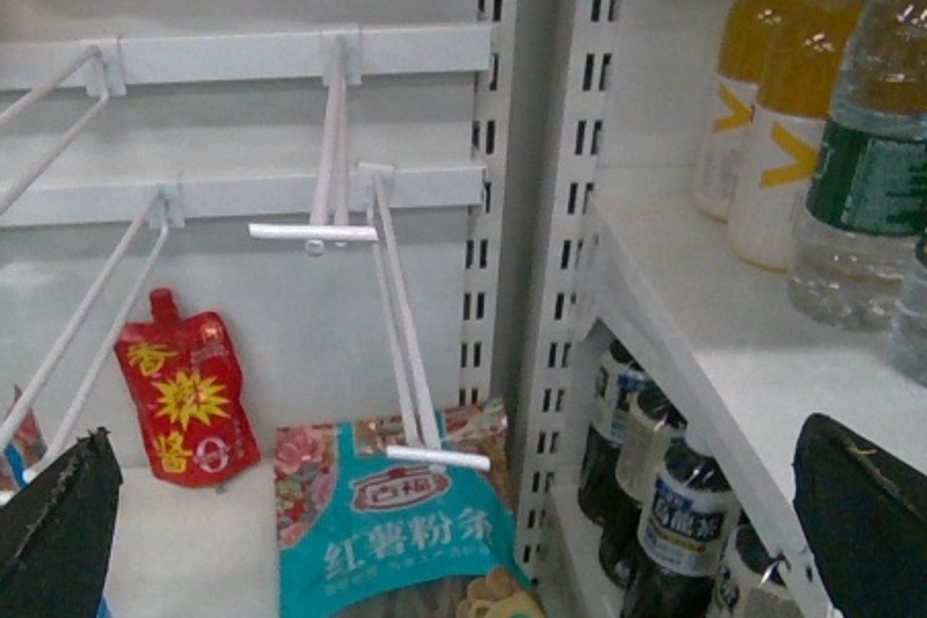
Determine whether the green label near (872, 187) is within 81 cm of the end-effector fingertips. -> yes
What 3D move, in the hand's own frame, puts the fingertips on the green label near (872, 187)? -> 24.0 cm right, 10.1 cm down, 30.7 cm forward
